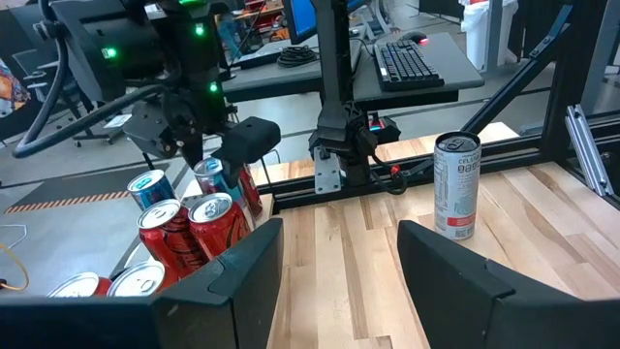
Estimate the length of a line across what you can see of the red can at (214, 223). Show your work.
True size ≈ 6.1 cm
Edge pixels: (196, 237), (239, 206)
Size in pixels = √((239 - 196)² + (237 - 206)²) = 53 px
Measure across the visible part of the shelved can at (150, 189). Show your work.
True size ≈ 5.0 cm
Edge pixels: (134, 198), (168, 181)
Size in pixels = √((168 - 134)² + (198 - 181)²) = 38 px
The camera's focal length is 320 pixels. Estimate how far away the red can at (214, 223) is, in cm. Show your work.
Distance from the camera = focal length · true size / size in pixels = 320 · 6.1 / 53 = 36.8 cm
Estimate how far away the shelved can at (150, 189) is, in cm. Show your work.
Distance from the camera = focal length · true size / size in pixels = 320 · 5.0 / 38 = 42.1 cm
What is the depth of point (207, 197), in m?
0.394
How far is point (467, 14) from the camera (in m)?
3.031
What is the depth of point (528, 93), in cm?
276.9
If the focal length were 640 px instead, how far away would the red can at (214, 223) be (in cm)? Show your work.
Distance from the camera = focal length · true size / size in pixels = 640 · 6.1 / 53 = 73.7 cm
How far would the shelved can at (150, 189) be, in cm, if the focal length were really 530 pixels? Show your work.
Distance from the camera = focal length · true size / size in pixels = 530 · 5.0 / 38 = 69.7 cm
